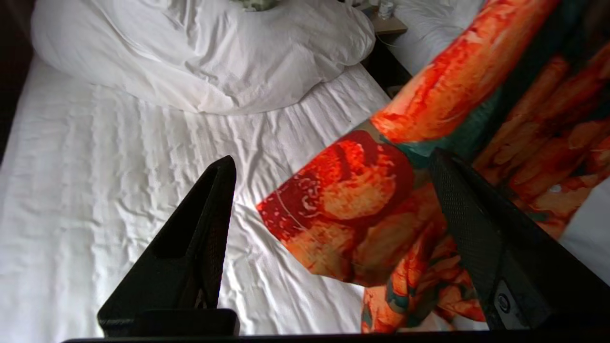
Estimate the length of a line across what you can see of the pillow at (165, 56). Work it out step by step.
Physical size ≈ 107.5 cm
Opposite edges: (40, 56), (365, 56)
Size in pixels = 365 − 40 = 325 px
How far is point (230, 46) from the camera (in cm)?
87.8
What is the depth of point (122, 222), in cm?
70.8
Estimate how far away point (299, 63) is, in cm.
96.2
